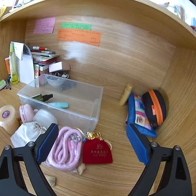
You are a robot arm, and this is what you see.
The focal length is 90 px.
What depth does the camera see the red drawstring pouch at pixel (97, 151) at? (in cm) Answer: Roughly 19.8 cm.
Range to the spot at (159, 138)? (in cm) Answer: Roughly 24.7 cm.
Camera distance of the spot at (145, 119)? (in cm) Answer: Roughly 27.8 cm.
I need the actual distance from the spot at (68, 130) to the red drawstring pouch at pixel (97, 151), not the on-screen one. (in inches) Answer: Roughly 3.6 in.
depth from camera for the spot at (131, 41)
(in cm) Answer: Roughly 30.0 cm.
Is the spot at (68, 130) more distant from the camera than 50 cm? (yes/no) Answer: No.
